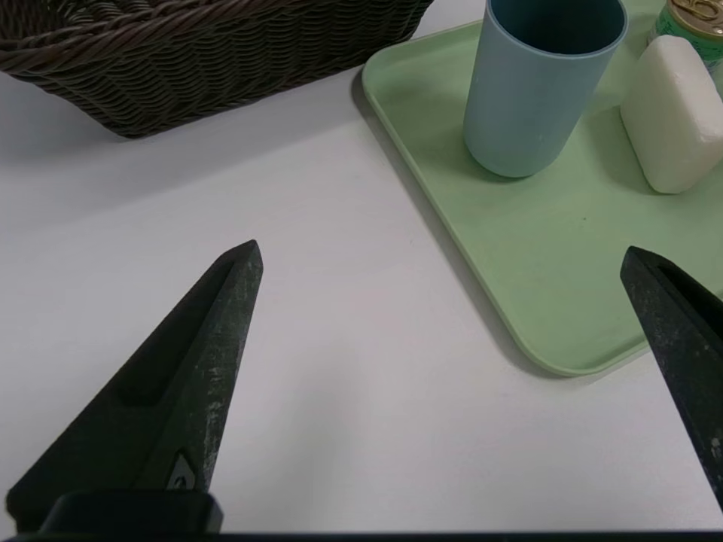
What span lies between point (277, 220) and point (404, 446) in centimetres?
15.5

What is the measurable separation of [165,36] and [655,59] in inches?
11.11

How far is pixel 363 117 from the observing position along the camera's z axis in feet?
1.133

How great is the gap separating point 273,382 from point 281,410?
0.052 ft

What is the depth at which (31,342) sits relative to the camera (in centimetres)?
27.7

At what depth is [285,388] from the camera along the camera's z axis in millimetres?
260

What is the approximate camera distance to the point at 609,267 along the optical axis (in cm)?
28.4

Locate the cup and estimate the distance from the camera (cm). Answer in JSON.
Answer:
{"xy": [535, 90], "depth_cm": 24.1}

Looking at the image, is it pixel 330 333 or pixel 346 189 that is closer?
pixel 330 333

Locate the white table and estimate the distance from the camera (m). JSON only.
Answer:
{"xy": [343, 376], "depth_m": 0.263}

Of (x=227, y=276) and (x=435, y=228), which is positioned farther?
(x=435, y=228)

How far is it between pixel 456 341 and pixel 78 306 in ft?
0.703

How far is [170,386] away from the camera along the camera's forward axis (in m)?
0.078

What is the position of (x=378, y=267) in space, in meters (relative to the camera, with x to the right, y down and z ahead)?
(0.011, -0.002, 0.291)

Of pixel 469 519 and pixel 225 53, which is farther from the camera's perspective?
pixel 225 53

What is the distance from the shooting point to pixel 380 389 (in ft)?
0.848

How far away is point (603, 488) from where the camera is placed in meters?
0.231

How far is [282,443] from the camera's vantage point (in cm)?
24.8

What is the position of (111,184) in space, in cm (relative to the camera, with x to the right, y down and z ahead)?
(-16.0, -5.6, 32.5)
